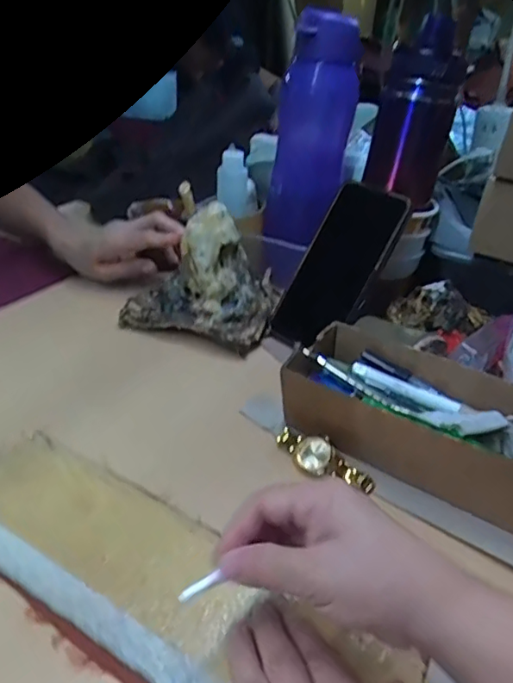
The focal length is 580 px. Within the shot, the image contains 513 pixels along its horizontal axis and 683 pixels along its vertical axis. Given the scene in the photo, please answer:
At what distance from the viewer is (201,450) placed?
1.897 ft

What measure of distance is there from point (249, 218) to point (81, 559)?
0.428m

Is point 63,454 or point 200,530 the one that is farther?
point 63,454

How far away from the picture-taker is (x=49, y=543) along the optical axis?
1.155 ft

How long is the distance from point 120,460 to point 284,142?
36.1 cm

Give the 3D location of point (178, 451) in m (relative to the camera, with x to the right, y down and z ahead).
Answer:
(-0.077, 0.110, 0.579)

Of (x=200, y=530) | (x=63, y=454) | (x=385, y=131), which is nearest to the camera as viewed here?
(x=200, y=530)

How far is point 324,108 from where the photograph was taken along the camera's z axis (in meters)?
0.570

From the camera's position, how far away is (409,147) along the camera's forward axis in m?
0.554

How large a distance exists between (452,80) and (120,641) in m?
0.518

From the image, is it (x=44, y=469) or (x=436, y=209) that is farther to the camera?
(x=436, y=209)

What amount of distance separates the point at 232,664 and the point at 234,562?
0.061 m

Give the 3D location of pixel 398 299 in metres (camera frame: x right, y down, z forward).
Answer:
(0.143, -0.042, 0.583)

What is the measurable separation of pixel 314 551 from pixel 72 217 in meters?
0.699

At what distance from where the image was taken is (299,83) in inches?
22.21

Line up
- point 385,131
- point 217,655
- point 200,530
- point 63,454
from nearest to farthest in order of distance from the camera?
1. point 217,655
2. point 200,530
3. point 63,454
4. point 385,131

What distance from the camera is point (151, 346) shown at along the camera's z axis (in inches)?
23.02

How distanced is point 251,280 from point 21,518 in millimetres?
328

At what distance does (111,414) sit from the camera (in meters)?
0.581

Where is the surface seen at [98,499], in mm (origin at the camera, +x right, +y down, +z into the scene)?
(-105, 105, 386)

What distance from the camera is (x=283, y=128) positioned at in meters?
0.597

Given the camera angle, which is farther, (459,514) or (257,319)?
(257,319)

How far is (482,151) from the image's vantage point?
2.104 ft
